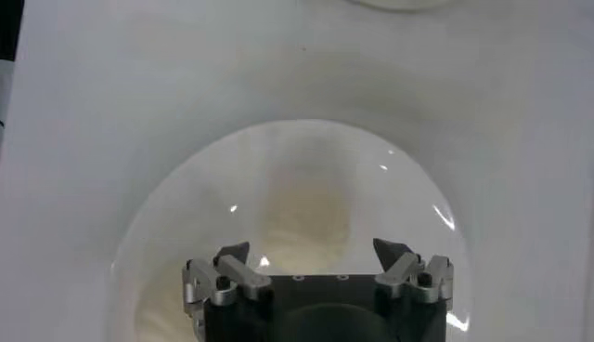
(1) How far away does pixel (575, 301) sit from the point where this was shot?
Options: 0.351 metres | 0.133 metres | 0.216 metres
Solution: 0.351 metres
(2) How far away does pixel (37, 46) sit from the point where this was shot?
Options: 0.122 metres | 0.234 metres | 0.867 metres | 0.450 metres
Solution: 0.234 metres
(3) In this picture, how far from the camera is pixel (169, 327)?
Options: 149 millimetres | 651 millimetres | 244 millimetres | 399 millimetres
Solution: 244 millimetres
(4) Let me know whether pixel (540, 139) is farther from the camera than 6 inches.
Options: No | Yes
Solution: Yes
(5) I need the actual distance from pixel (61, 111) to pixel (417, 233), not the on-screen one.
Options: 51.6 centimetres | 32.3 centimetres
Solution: 32.3 centimetres
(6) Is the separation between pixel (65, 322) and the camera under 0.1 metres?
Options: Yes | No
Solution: No
